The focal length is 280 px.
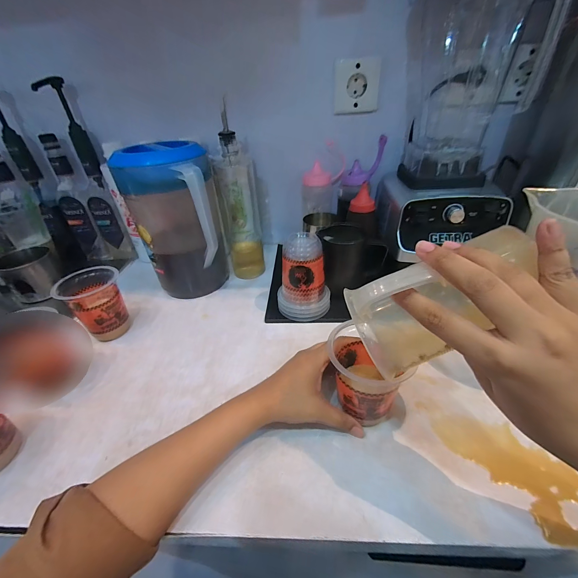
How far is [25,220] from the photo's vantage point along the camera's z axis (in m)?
0.591

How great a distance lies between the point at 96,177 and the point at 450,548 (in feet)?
2.748

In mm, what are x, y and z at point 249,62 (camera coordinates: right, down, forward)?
(-77, -447, 554)

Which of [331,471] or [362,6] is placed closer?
[331,471]

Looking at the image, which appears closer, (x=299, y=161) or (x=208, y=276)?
(x=208, y=276)

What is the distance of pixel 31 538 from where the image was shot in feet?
0.703

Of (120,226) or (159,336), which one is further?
(120,226)

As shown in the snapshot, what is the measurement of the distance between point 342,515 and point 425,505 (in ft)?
0.259

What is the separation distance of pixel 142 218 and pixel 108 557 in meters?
0.435

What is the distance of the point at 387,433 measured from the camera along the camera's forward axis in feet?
1.058

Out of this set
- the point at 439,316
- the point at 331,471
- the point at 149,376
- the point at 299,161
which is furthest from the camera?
the point at 299,161

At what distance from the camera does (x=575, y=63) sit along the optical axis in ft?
1.381

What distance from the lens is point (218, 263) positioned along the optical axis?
1.885 feet

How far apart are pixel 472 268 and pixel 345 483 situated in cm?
24.5

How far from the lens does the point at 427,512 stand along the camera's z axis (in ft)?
0.859

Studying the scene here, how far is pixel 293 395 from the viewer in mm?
303

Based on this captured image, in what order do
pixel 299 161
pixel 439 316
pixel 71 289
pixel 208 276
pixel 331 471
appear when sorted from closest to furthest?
pixel 439 316
pixel 331 471
pixel 71 289
pixel 208 276
pixel 299 161

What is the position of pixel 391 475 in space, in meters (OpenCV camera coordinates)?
(0.105, 0.191, 0.288)

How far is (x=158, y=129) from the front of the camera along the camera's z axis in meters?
0.614

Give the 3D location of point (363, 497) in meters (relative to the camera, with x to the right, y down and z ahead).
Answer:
(0.073, 0.205, 0.276)

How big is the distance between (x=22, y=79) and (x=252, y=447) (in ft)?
2.749

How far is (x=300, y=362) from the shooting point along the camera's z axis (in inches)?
12.96

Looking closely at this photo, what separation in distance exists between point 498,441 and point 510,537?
0.087m
